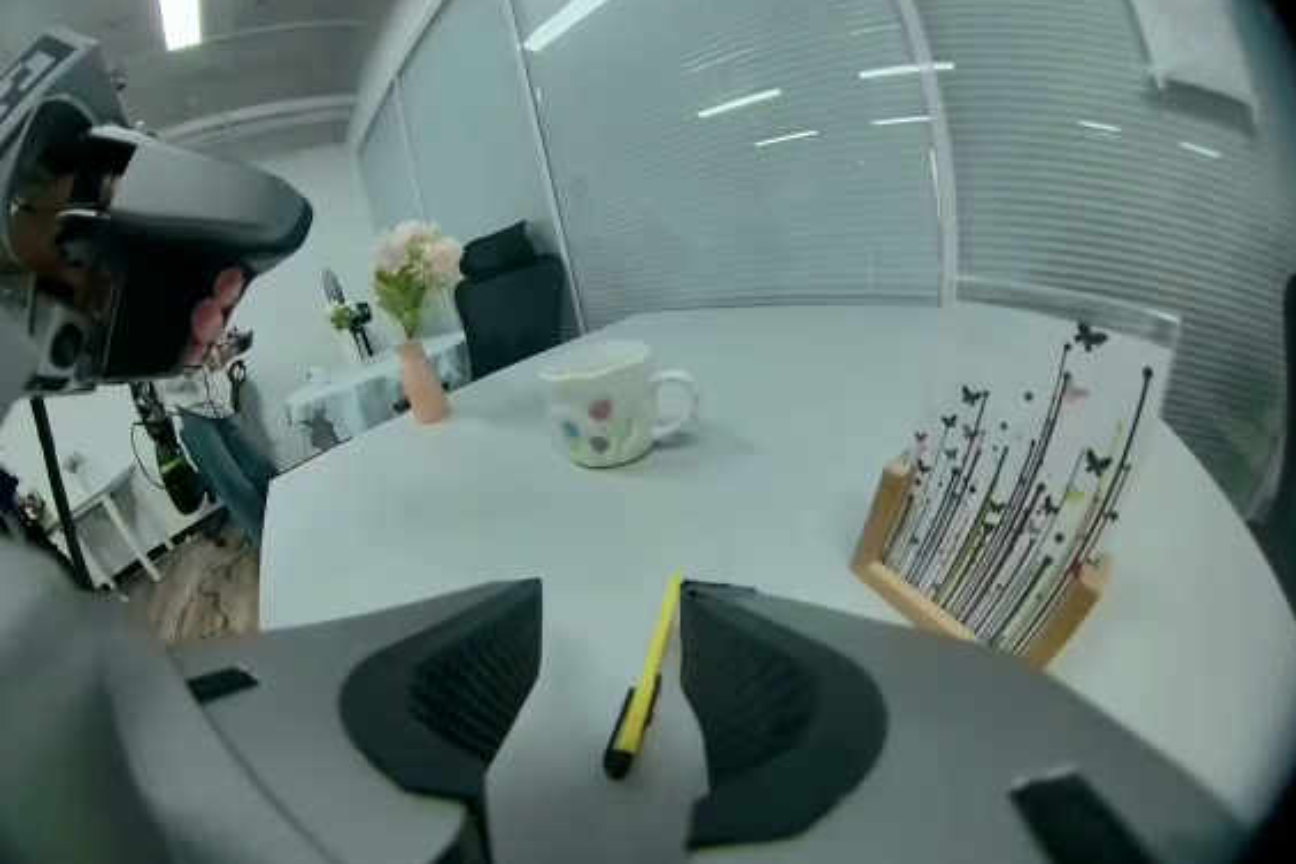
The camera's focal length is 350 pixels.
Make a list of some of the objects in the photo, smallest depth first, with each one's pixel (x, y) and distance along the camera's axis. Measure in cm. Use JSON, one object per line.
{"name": "white floral mug", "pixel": [600, 396], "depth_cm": 26.2}
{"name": "pink flower bouquet", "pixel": [414, 260], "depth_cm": 38.6}
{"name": "pink vase", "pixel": [421, 384], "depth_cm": 49.6}
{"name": "black office chair", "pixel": [511, 297], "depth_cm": 127.5}

